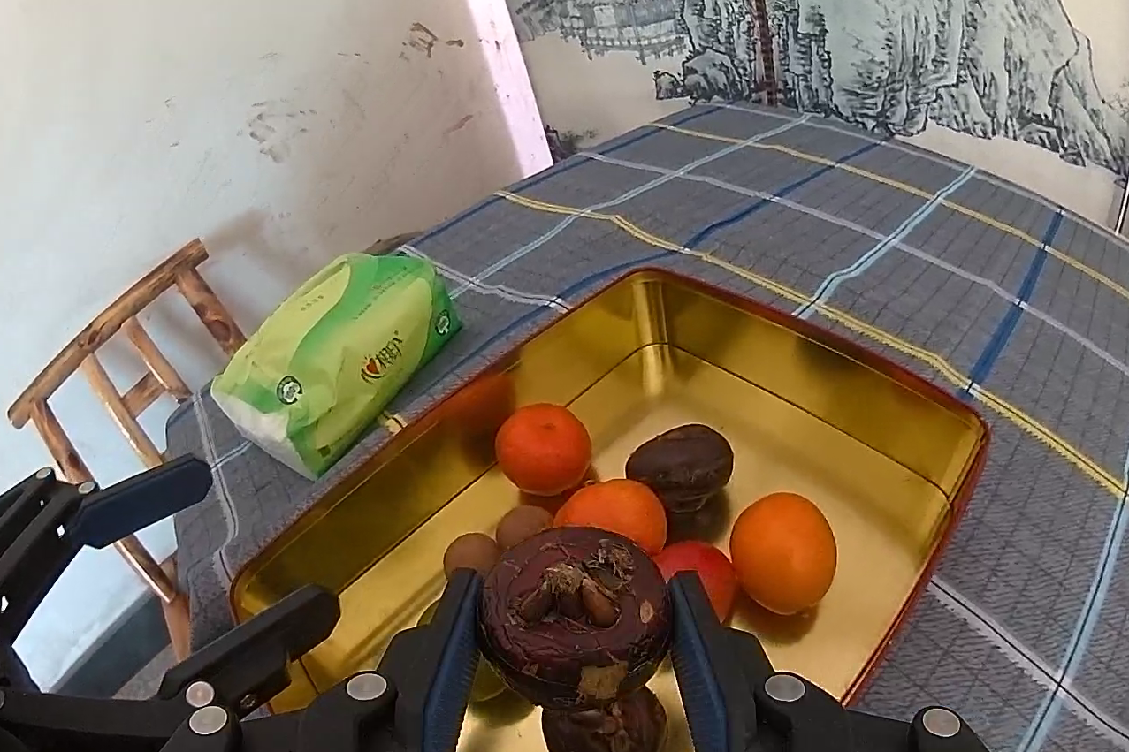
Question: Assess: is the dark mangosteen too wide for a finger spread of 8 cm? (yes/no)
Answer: no

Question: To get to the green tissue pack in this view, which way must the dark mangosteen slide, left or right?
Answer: left

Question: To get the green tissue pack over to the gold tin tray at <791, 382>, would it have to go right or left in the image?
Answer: right

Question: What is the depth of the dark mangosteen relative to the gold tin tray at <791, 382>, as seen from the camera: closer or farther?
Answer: closer

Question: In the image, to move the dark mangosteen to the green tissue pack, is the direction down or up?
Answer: up

